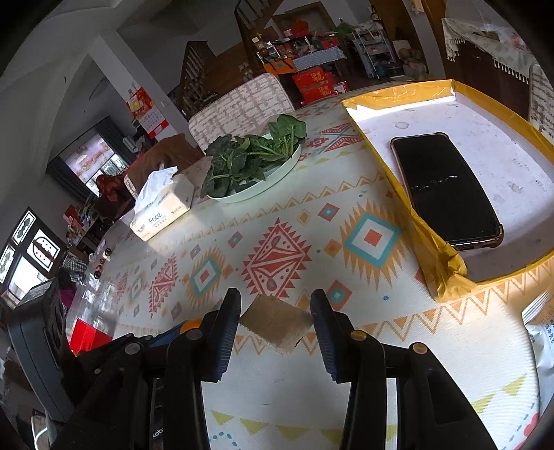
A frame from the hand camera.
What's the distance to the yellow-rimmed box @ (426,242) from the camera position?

It's 3.9 inches away.

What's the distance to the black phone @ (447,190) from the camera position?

It's 5.2 inches away.

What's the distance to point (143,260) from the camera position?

It's 14.4 inches away.

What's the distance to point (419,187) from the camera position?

It's 5.9 inches away.

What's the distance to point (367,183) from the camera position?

It's 7.9 inches away.

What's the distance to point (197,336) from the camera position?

It's 2.9 inches away.

